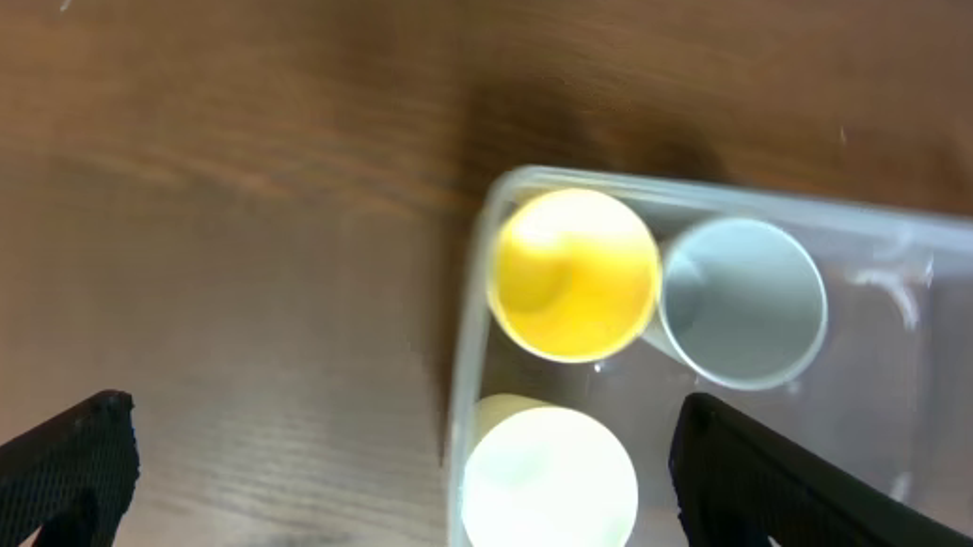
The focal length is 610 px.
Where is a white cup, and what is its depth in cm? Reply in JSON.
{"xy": [740, 318], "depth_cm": 32.1}
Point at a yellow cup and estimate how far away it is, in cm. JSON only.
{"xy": [573, 286], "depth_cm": 34.3}
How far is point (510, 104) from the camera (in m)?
0.366
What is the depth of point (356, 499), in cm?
34.3
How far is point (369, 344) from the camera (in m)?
0.350
